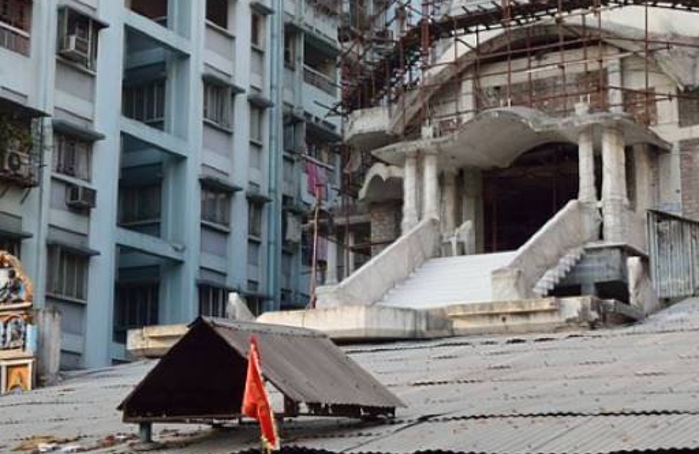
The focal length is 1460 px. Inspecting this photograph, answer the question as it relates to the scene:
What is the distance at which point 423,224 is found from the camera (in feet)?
89.6

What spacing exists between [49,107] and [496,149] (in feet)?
29.3

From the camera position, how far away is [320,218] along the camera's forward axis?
36717 millimetres

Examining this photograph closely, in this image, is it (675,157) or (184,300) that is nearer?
(675,157)

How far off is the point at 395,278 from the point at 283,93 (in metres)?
13.3

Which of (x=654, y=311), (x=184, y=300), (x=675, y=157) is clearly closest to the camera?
(x=654, y=311)

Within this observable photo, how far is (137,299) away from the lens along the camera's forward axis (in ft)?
113

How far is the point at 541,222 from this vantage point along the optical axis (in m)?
31.6

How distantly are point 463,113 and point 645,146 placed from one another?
400cm

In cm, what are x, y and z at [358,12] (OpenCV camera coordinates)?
(25, -612, 4164)

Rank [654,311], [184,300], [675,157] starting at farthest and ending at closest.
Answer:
[184,300], [675,157], [654,311]

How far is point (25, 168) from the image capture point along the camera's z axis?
93.2ft

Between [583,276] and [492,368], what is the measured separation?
821cm

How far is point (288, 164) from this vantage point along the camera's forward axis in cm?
3823

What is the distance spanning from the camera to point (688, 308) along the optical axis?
71.6 ft

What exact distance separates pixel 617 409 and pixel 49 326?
10996 millimetres

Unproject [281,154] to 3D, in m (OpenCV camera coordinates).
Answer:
(-1.72, -1.85, 37.45)

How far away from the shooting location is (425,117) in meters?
30.5

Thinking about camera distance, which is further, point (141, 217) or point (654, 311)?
point (141, 217)

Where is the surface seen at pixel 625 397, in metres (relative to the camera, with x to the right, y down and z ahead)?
(2.55, 1.58, 13.41)

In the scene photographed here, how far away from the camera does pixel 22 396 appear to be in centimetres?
2042

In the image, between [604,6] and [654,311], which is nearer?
[654,311]

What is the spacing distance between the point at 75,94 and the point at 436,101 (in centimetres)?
748
